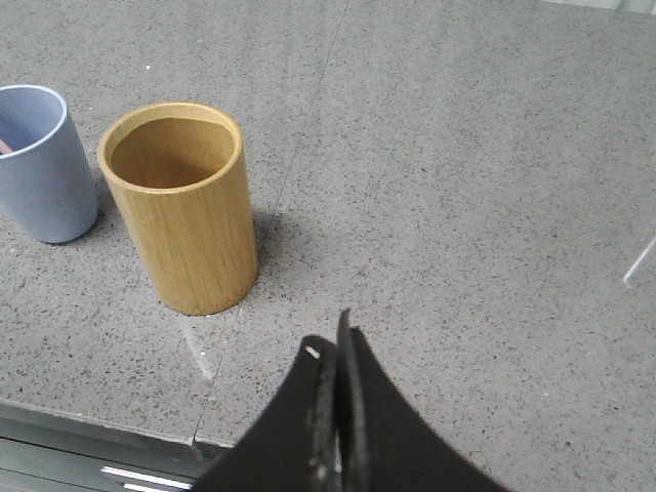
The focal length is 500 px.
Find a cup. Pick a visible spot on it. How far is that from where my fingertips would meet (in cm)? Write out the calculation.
Where the fingertips would meet: pixel (337, 372), depth ≈ 11.7 cm
Cup: pixel (48, 197), depth ≈ 36.0 cm
Forward = object depth - fingertip depth = 36.0 - 11.7 = 24.3 cm
Right of the fingertips ≈ -19.8 cm
Down from the fingertips ≈ -5.8 cm
Distance = √(forward² + right² + down²) = √(24.3² + (-19.8)² + (-5.8)²) = 31.9 cm
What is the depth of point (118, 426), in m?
0.320
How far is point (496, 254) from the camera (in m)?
0.413
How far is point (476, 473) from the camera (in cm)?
6.4
